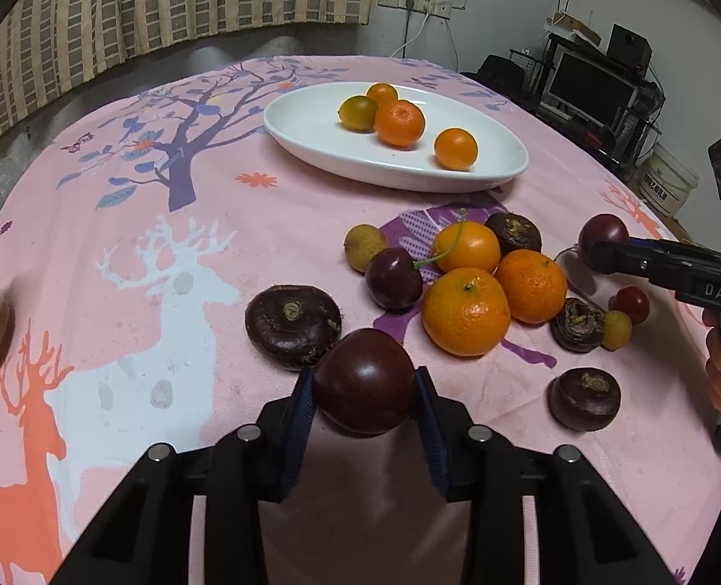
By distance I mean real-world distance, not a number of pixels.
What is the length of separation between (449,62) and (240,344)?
1.461 m

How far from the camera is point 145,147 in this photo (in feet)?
0.839

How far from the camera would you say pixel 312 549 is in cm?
8.2

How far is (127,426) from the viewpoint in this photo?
3.90 inches

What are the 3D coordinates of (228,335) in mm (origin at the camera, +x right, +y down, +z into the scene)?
(-64, 20, 137)

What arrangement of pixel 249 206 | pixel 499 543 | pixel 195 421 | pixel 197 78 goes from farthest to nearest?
pixel 197 78, pixel 249 206, pixel 195 421, pixel 499 543

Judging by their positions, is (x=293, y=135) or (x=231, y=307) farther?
(x=293, y=135)

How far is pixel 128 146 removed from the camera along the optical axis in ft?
0.849

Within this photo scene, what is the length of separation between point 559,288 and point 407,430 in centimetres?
11.0

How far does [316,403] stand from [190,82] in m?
0.635

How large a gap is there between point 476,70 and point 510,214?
1.435 meters

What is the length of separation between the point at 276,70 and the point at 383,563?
643 mm

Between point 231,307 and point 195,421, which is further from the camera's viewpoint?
point 231,307

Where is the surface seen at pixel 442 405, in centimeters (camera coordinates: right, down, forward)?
(2.5, 3.5, 8.8)

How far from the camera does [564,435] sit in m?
0.114

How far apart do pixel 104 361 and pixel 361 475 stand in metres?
0.140

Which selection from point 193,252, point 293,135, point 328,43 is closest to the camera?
point 193,252

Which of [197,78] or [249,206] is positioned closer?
[249,206]

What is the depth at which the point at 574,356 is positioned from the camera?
5.72 inches

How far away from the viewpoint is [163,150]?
249mm

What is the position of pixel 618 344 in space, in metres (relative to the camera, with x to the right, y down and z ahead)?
(0.161, 0.031, 0.138)

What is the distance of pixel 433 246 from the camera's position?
0.170m

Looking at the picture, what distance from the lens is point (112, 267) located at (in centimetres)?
15.3
